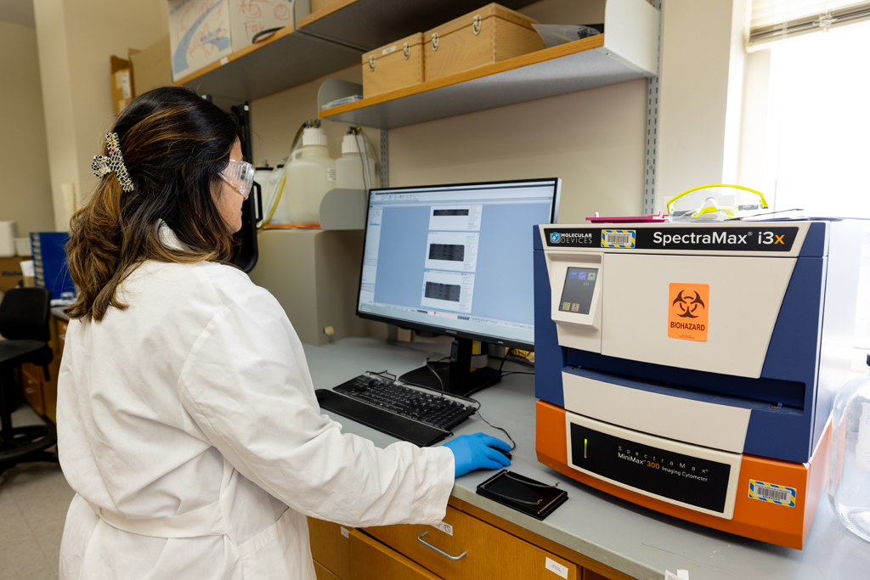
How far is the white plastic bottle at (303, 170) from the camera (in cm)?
179.1
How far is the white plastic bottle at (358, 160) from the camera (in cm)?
175.6
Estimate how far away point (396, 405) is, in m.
1.063
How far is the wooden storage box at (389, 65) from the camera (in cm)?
130.2
